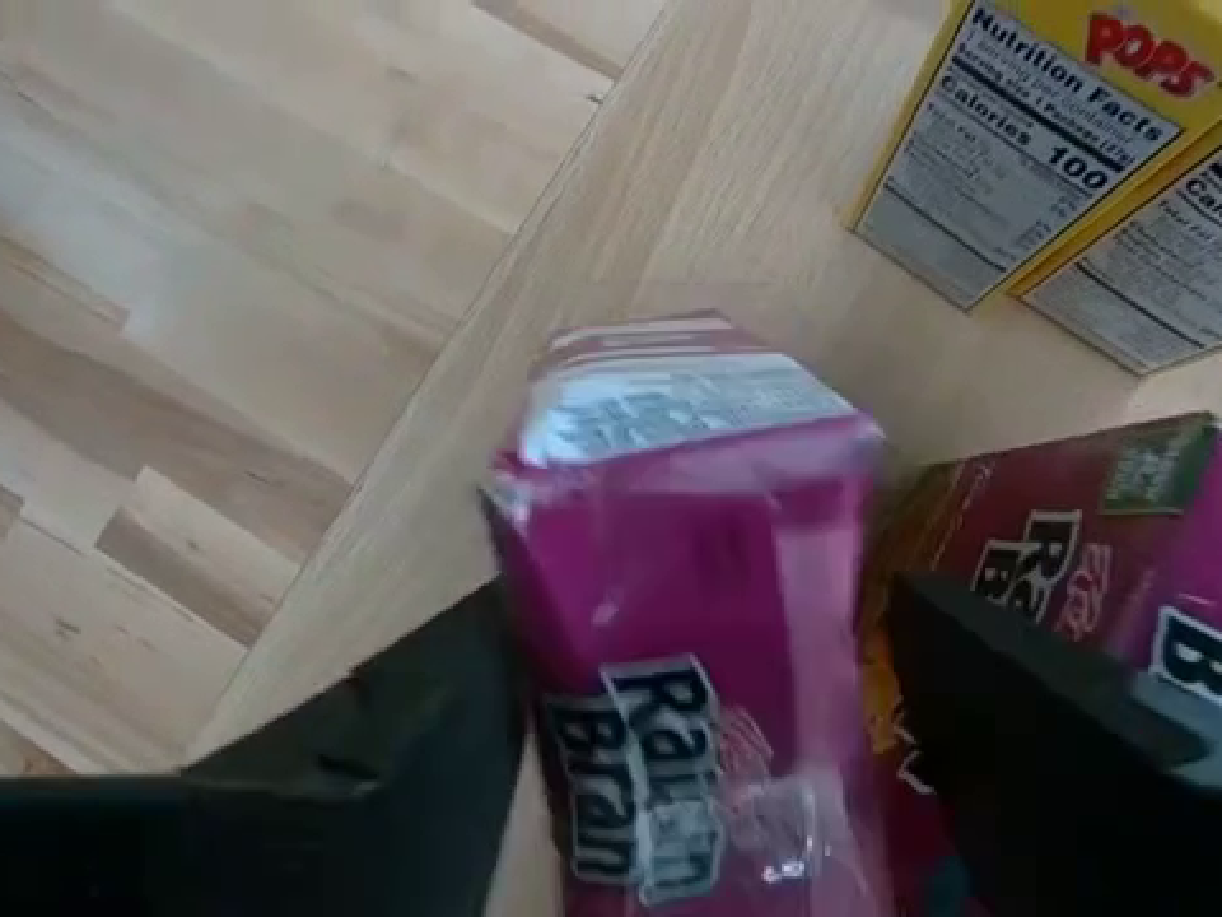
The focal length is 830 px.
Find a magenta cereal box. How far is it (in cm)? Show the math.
Location: (683, 467)
Endpoints: (517, 619), (853, 613)
Span in the image = √((853 − 517)² + (619 − 613)²) = 336 px
True span ≈ 3.6 cm
Depth = focal length × true span ÷ span in the image = 830 × 3.6 ÷ 336 = 8.9 cm
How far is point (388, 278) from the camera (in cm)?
38.4
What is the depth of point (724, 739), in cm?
8.6
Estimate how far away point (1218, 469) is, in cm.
9.0
